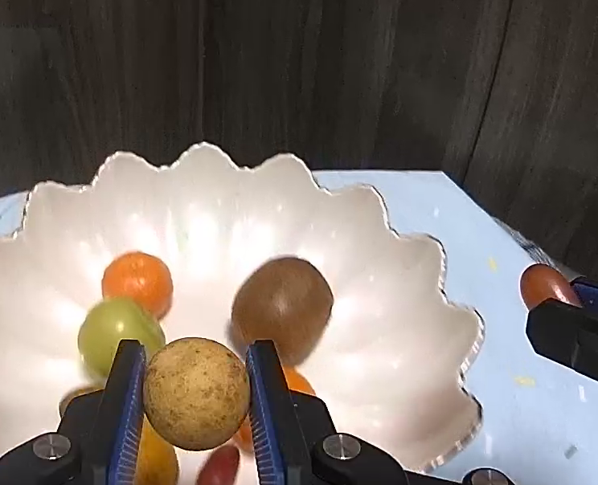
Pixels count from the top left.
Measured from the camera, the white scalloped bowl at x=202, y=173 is 0.346 m away.
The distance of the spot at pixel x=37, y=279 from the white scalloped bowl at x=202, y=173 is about 0.138 m.
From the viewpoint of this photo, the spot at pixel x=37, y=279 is 0.268 m away.
